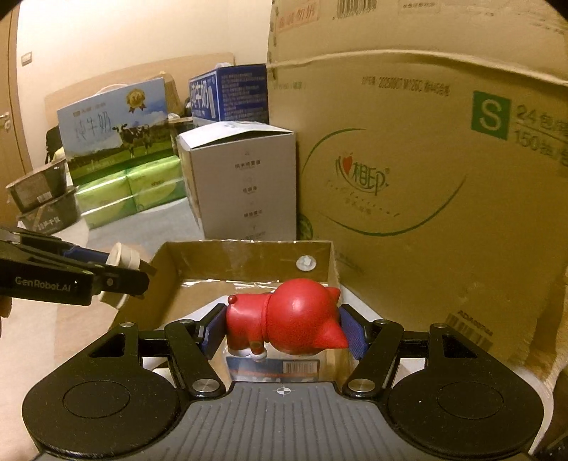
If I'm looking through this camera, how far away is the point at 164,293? 30.2 cm
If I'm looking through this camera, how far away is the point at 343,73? 20.8 cm
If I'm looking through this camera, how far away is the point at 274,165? 31.4 cm
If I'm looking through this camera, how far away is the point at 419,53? 13.6 cm
